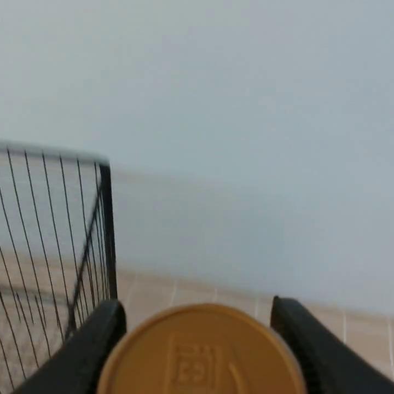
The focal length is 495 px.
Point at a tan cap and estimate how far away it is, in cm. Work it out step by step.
Location: (201, 355)
Endpoints: (113, 348), (289, 348)
Span in pixels = 289 - 113 = 176 px
True span: about 2.8 cm
Depth = focal length * true span / span in pixels = 495 * 2.8 / 176 = 7.9 cm
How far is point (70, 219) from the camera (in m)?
0.558
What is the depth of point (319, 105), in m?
0.418
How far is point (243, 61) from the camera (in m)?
0.406
